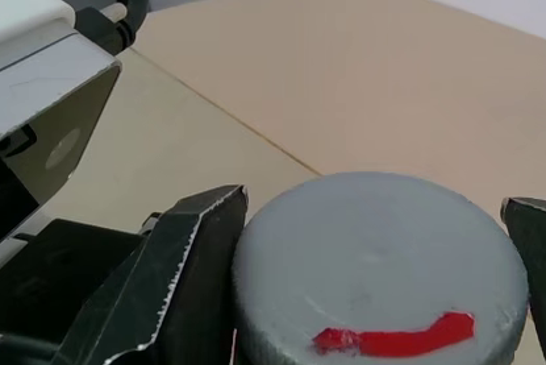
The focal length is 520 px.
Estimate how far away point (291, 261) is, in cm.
8.1
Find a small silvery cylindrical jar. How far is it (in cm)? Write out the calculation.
Pixel: (382, 286)
Endpoints: (234, 265), (511, 359)
Size in pixels = sqrt((511 - 234)**2 + (359 - 265)**2) = 293 px
Physical size ~ 4.4 cm
Distance from the camera = focal length * physical size / size in pixels = 520 * 4.4 / 293 = 7.8 cm
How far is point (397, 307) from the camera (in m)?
0.073
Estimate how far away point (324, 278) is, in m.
0.077
